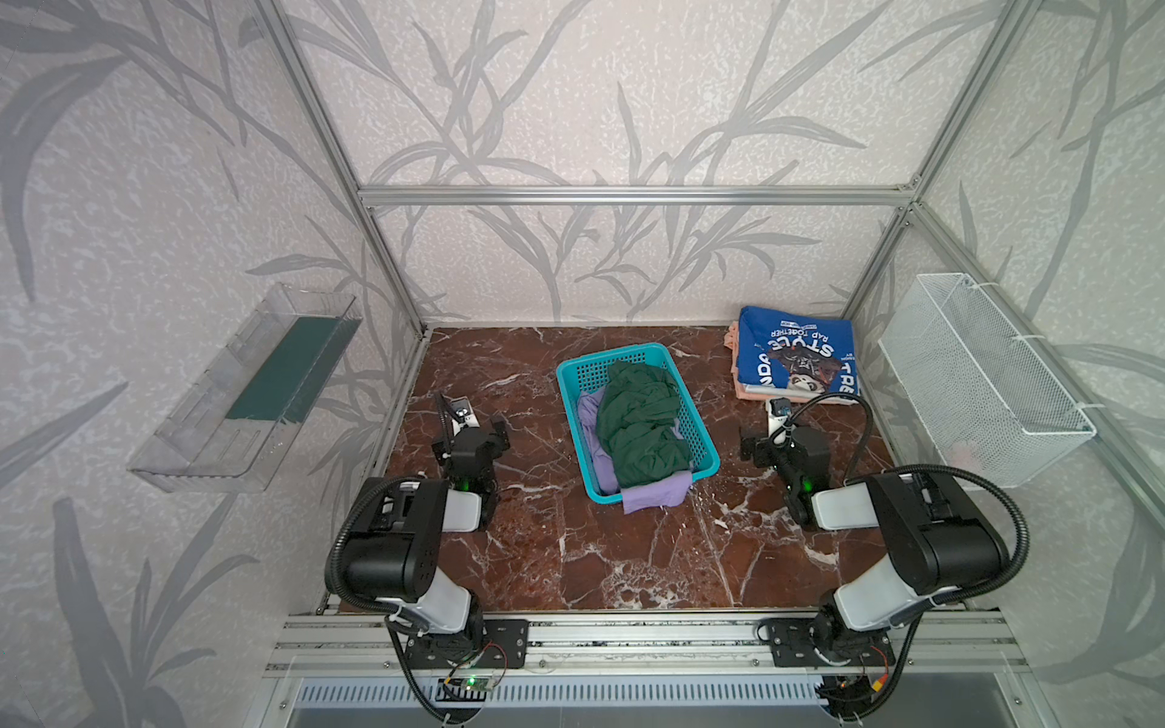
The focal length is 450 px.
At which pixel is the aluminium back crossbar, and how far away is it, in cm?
(867, 196), 96.7 cm
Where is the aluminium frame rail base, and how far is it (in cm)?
(361, 645), 75.9 cm
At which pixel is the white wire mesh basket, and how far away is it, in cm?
(985, 422), 79.1 cm
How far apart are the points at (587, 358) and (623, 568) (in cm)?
45.4
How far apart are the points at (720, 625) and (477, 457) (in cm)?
51.3
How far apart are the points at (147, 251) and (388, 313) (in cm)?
59.3
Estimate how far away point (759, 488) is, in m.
0.939
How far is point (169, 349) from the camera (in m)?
0.574
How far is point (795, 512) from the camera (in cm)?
73.3
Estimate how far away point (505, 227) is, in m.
1.049
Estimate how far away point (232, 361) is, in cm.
67.4
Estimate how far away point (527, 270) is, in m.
1.147
